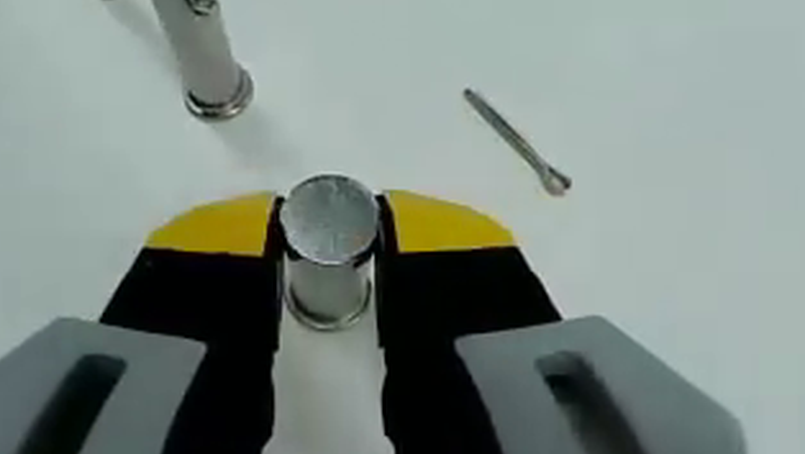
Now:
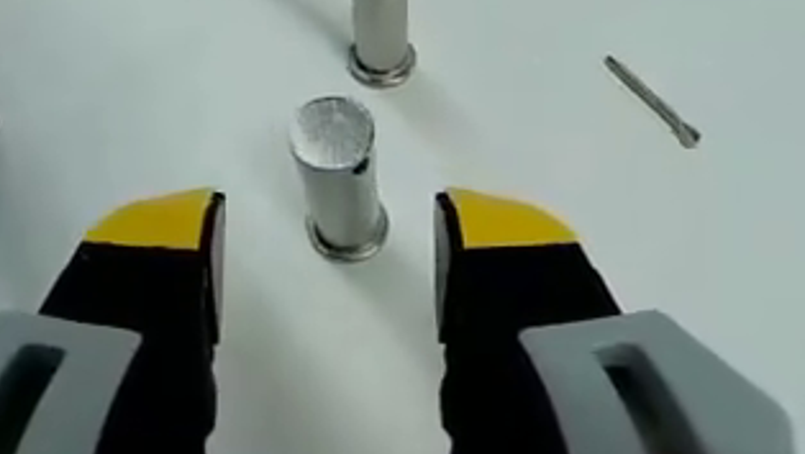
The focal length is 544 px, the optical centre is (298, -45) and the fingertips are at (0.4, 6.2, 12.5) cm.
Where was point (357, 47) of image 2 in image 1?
[186, 80]
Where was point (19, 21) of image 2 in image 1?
out of view
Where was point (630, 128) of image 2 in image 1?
[486, 170]
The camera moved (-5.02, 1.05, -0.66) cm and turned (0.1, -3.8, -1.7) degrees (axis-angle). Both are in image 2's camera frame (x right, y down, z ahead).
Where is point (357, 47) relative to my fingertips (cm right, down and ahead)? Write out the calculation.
Match in image 1: (186, 80)
Lens distortion: small
Without the rotation = (186, 80) rotated by (-0.1, 3.8, 1.7) degrees = (220, 77)
Disparity in x = 220 - 357 = -137 px
Pixels from centre = 220 - 298 = -78 px
Depth = (focal length · move right - pixels from centre · move ahead) / disparity = (544 · (-5.02) - (-78) · (-0.66)) / (-137) = (-2730.88 - 51.48) / (-137) = -2782.36 / (-137) = 20.3 cm
Right of the camera = (x - centre x) · depth / focal length = (357 - 298) · 20.3 / 544 = 2.2 cm
Down from the camera = (y - centre y) · depth / focal length = (47 - (-45)) · 20.3 / 544 = 3.4 cm
Offset = (right, down, depth) - fingertips = (2.2, 3.4, 20.3) - (0.4, 6.2, 12.5) = (1.8, -2.8, 7.8) cm
Between the fingers? no
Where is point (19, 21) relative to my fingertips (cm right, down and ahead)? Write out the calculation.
Match in image 1: out of view, so can't triangulate
Depth by eye ≈ 25.4 cm
Right of the camera ≈ -14.5 cm
Down from the camera ≈ 3.4 cm
Offset = (right, down, depth) - fingertips = (-14.5, 3.4, 25.4) - (0.4, 6.2, 12.5) = (-14.9, -2.8, 12.9) cm
Between the fingers? no
